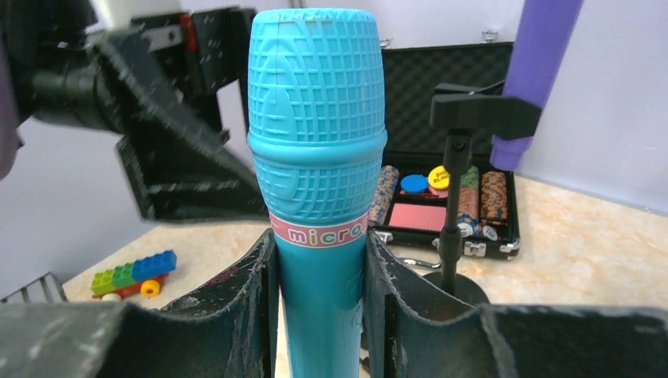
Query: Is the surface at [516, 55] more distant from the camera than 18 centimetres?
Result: Yes
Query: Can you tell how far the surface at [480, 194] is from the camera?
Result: Approximately 57.7 centimetres
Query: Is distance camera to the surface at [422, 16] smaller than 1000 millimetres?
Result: Yes
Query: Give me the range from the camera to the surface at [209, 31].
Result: Approximately 21.6 centimetres
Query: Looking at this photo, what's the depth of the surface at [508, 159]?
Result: Approximately 28.2 centimetres
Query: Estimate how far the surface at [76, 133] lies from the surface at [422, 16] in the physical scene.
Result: Approximately 67.5 centimetres
